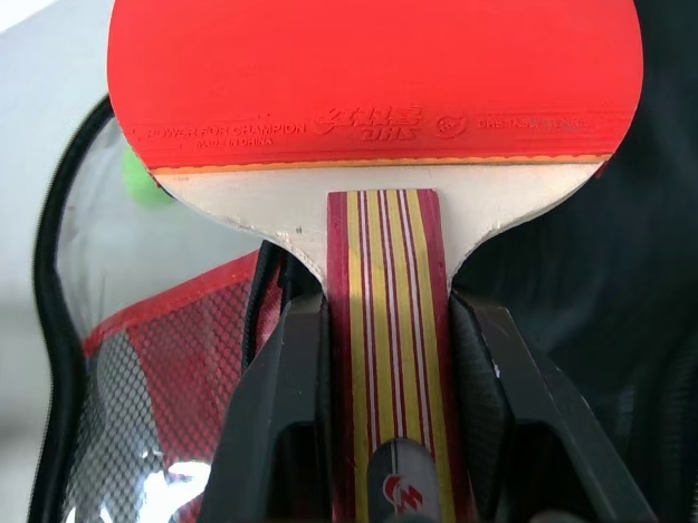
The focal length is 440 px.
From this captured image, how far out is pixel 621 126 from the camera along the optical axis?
107 mm

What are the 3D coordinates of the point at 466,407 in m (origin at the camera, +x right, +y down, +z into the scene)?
(0.019, 0.024, 0.073)

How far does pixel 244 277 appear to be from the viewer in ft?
0.603

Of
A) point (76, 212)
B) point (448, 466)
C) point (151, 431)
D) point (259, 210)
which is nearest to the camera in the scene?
point (448, 466)

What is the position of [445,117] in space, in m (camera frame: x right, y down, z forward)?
(0.024, -0.036, 0.111)

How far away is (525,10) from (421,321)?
0.086 metres

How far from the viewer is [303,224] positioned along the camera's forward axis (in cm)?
9.9

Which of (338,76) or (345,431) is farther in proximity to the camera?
(338,76)

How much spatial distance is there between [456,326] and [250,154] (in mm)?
64

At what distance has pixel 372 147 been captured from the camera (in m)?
0.108

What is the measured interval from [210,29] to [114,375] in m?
0.159

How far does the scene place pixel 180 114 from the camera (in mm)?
112

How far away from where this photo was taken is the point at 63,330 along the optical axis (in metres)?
0.228

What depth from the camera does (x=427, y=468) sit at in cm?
7.1

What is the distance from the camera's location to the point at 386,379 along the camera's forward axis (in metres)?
0.076

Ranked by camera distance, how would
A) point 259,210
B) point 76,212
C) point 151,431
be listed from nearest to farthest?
point 259,210 < point 151,431 < point 76,212

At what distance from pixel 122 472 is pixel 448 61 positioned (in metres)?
0.196

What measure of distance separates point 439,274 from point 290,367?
3.6 centimetres

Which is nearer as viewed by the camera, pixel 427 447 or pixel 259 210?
pixel 427 447

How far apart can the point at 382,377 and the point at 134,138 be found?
8.7cm

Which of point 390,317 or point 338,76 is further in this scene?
point 338,76

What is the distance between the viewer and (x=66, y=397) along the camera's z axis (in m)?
0.208

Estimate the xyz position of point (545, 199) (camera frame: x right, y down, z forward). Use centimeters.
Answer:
(4.5, -1.4, 10.2)
